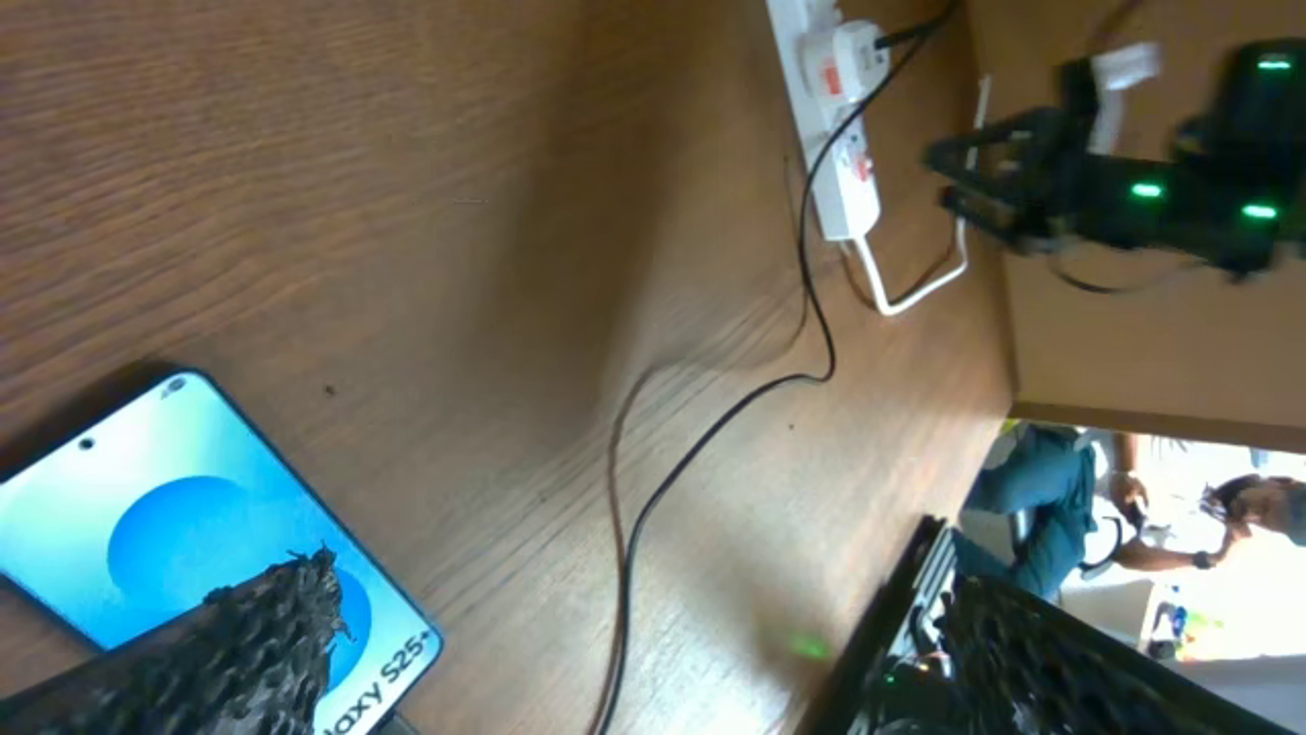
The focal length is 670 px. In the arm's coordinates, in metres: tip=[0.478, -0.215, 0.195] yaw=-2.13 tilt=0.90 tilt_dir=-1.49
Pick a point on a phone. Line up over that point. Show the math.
Phone: pixel (156, 511)
Spot straight below the gripper: (259, 473)
Offset right in the image ≈ -0.030 m
Offset up in the image ≈ -0.011 m
Image right, in the arm's axes = (cos(yaw), sin(yaw)) = (cos(-2.13), sin(-2.13)) = (-0.531, -0.848)
Image up, in the arm's axes = (-sin(yaw), cos(yaw)) = (0.848, -0.531)
Move = offset right * image right + offset up * image up = -0.030 * (-0.531, -0.848) + (-0.011) * (0.848, -0.531) = (0.007, 0.031) m
Goal = tip + move = (0.478, -0.215) + (0.007, 0.031) = (0.485, -0.184) m
Distance to move = sqrt(0.007^2 + 0.031^2) = 0.032 m
Lined up before the move (within 0.02 m)? 0.032 >= 0.02, so no
